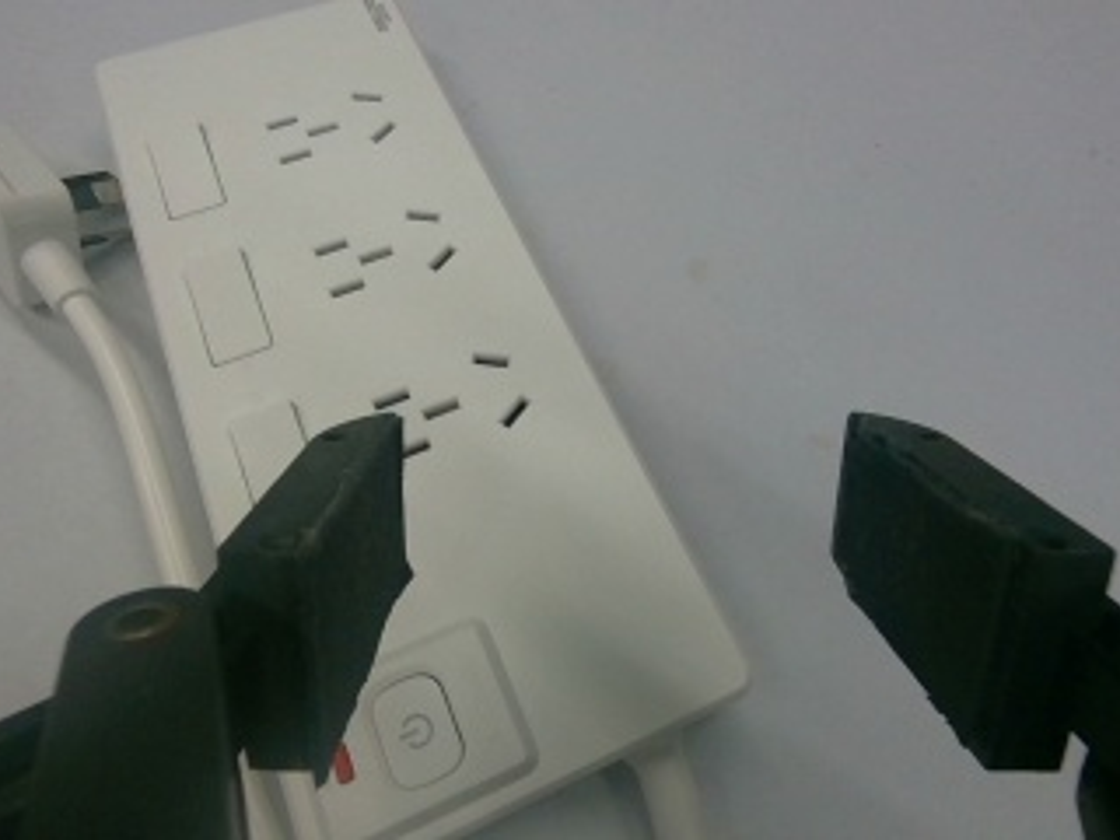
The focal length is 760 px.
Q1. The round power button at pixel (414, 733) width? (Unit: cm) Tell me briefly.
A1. The round power button at pixel (414, 733) is roughly 1.4 cm across.

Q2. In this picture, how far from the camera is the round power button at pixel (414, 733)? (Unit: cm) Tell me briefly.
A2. From the lens, the round power button at pixel (414, 733) is about 13.5 cm away.

